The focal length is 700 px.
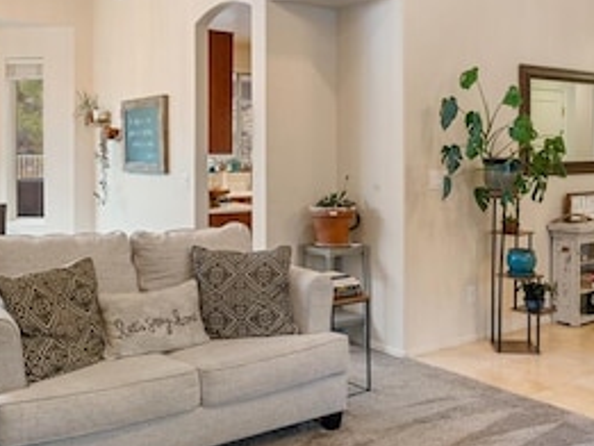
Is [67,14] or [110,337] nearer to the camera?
[110,337]

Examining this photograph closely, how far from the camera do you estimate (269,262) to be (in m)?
3.49

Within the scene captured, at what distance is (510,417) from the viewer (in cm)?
356

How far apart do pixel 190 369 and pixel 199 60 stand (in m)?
3.18

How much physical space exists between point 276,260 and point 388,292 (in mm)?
1451

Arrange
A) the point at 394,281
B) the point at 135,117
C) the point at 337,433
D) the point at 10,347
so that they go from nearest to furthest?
the point at 10,347, the point at 337,433, the point at 394,281, the point at 135,117

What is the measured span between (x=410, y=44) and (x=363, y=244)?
4.56 ft

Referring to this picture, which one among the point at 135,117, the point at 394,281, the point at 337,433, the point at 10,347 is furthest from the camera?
the point at 135,117

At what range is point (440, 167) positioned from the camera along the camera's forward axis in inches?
187

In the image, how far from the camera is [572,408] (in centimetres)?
369

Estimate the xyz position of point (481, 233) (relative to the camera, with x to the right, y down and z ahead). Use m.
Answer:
(1.33, 0.06, 5.05)

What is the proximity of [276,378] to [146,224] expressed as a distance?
11.4ft

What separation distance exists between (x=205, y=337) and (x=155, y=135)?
9.86 feet

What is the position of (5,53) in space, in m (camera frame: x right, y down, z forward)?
(-3.00, -1.76, 7.14)

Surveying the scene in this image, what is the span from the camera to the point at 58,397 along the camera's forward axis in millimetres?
2655

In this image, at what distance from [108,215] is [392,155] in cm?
354

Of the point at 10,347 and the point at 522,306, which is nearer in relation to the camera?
the point at 10,347

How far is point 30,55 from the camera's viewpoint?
7172 mm

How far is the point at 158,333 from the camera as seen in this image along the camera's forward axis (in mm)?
3181

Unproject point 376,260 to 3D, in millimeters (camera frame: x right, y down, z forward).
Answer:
(549, 243, 4832)

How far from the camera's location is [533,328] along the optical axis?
5.23 meters

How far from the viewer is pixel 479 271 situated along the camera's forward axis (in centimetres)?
505

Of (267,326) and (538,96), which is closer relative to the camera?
(267,326)
